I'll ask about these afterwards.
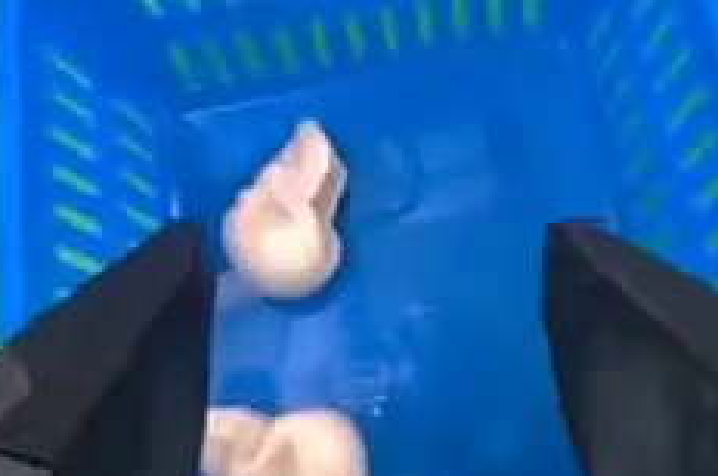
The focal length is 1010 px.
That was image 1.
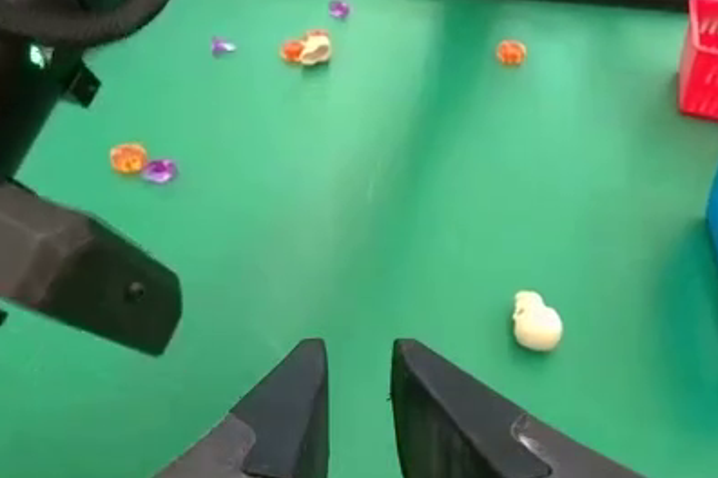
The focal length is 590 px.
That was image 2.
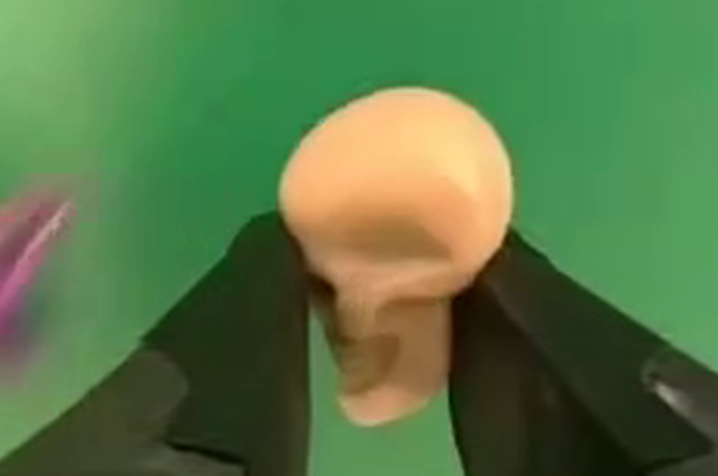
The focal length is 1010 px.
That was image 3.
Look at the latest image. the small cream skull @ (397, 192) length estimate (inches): 1
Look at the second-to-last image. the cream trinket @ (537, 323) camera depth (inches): 11
